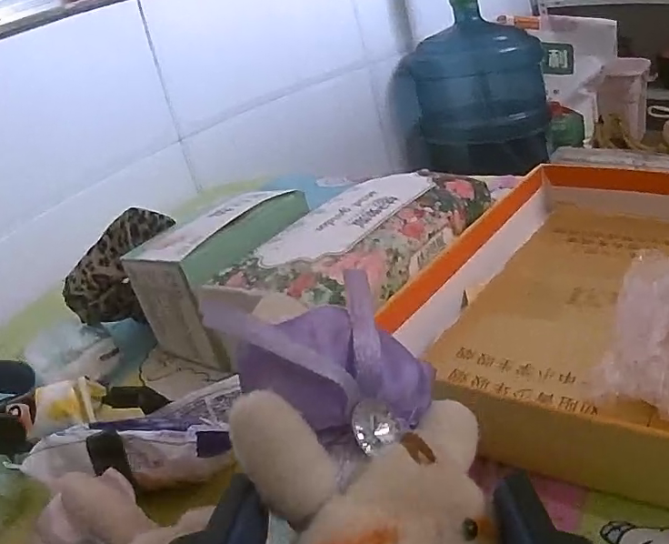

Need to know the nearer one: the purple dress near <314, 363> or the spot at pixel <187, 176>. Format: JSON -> {"result": "purple dress near <314, 363>"}
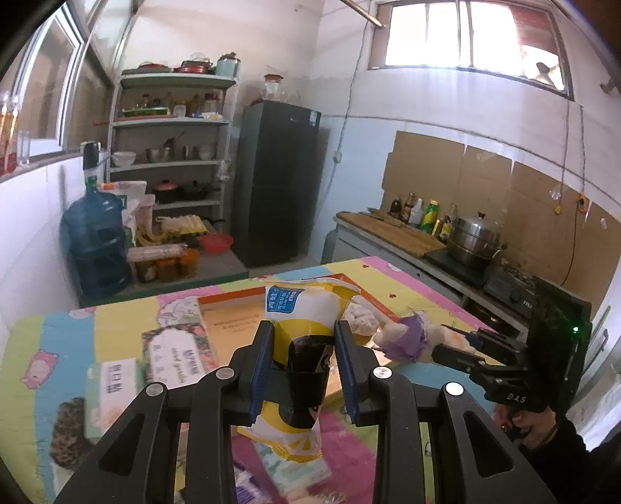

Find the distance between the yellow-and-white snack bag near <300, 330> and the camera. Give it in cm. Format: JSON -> {"result_cm": 11.3}
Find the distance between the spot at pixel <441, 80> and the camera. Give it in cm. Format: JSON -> {"result_cm": 108.2}
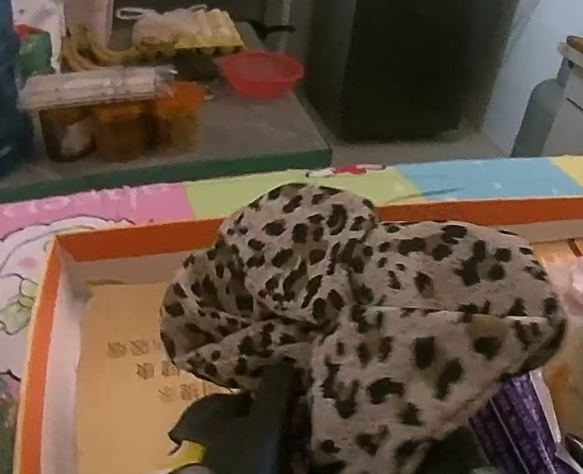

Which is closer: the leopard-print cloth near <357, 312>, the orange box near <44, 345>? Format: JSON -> {"result": "leopard-print cloth"}
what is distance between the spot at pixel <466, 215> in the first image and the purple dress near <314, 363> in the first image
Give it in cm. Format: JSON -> {"result_cm": 17.0}
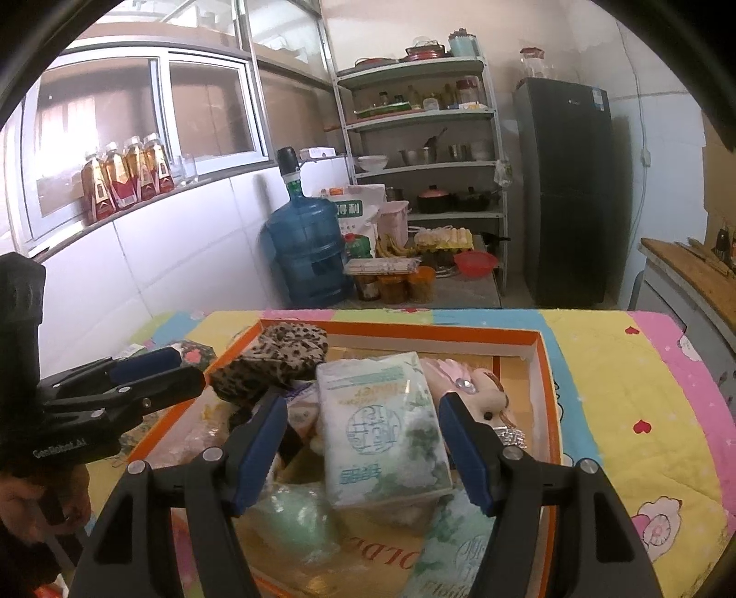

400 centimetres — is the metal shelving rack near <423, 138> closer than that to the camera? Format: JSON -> {"result": true}
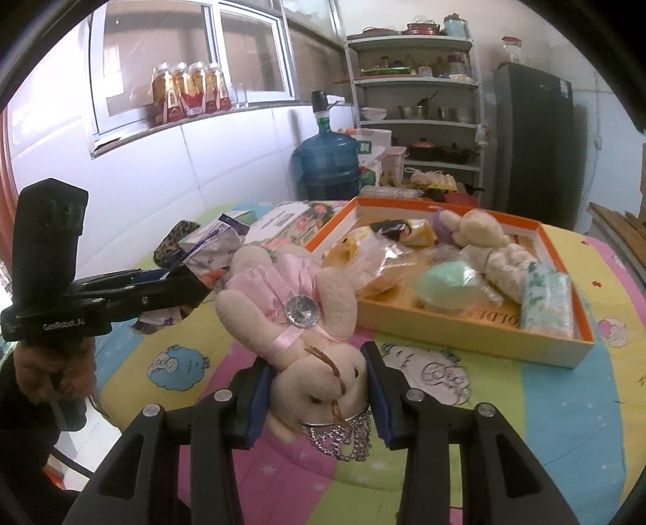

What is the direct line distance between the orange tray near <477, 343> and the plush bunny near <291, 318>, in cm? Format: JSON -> {"result_cm": 14.5}
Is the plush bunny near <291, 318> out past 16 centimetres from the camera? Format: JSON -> {"result": false}
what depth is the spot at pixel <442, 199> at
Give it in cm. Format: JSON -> {"result_cm": 111.5}
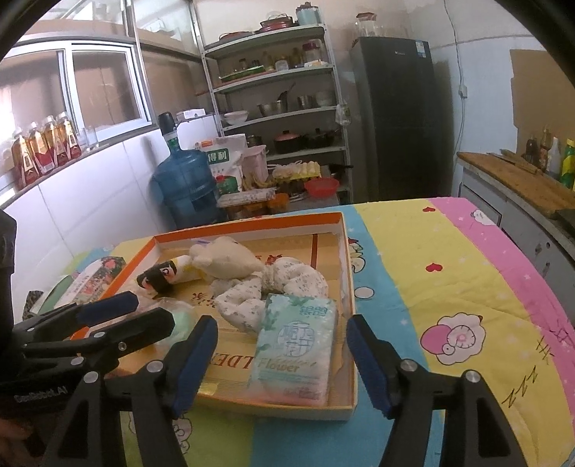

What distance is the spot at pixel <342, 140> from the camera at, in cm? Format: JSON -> {"result_cm": 178.5}
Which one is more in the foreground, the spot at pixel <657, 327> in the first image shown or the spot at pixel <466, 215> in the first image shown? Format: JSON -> {"result": "spot at pixel <657, 327> in the first image shown"}
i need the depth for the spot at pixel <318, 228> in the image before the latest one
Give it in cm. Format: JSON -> {"result_cm": 29.0}
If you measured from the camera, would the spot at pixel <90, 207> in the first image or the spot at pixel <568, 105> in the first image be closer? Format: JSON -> {"result": "spot at pixel <90, 207> in the first image"}
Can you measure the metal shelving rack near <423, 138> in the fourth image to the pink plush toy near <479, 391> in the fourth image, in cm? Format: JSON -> {"result_cm": 210.2}
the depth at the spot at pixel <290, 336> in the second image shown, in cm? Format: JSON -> {"result_cm": 11.3}
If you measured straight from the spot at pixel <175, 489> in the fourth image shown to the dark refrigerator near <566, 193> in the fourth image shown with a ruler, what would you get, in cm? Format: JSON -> {"result_cm": 185.7}
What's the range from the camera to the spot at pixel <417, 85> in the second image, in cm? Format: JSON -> {"result_cm": 124.1}
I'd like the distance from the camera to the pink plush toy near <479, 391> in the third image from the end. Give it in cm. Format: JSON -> {"result_cm": 14.8}
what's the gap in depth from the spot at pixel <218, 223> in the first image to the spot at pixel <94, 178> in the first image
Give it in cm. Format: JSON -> {"result_cm": 28.3}
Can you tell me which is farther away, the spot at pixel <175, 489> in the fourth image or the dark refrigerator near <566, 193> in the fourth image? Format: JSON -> {"result": "dark refrigerator near <566, 193> in the fourth image"}
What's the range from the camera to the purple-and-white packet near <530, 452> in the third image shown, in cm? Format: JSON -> {"result_cm": 9.7}
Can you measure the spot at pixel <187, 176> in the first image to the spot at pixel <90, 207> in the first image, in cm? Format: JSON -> {"result_cm": 14.2}
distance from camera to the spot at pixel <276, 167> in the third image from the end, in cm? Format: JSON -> {"result_cm": 99.6}
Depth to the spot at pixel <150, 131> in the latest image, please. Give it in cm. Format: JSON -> {"result_cm": 93.5}
